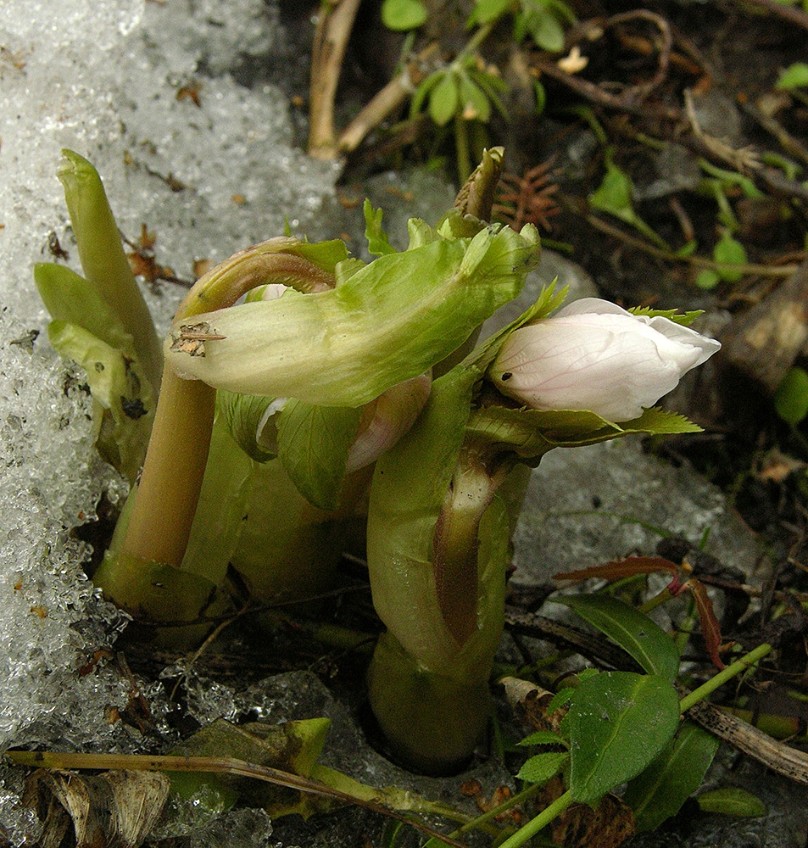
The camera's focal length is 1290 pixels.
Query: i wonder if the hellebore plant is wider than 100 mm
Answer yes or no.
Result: No.
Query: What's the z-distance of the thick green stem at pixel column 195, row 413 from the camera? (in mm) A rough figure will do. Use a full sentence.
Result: The thick green stem at pixel column 195, row 413 sits about 150 mm away.
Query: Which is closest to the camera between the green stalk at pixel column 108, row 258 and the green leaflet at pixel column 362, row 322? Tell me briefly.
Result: Closer: the green leaflet
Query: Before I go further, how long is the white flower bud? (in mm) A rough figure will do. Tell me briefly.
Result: around 24 mm
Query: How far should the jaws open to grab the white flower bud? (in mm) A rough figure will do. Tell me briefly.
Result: About 13 mm across.
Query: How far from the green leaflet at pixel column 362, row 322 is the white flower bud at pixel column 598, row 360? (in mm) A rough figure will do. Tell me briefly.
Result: Around 25 mm.
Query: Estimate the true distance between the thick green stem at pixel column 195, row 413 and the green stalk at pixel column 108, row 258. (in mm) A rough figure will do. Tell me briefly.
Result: approx 30 mm
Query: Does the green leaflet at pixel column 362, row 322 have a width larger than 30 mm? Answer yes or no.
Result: No.
